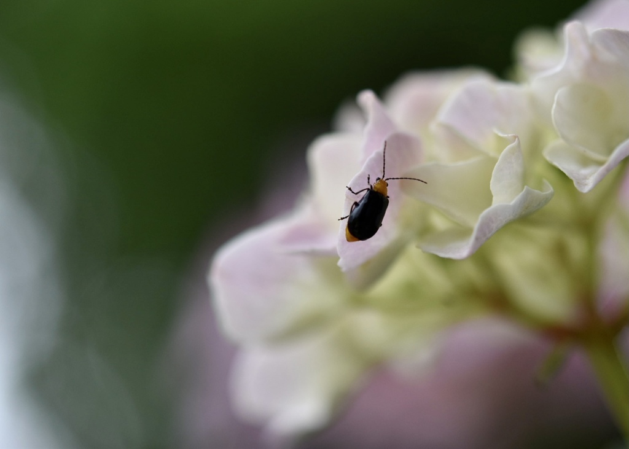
[INFO] the white petal at pixel x=294, y=383 distance from lens (mm): 122
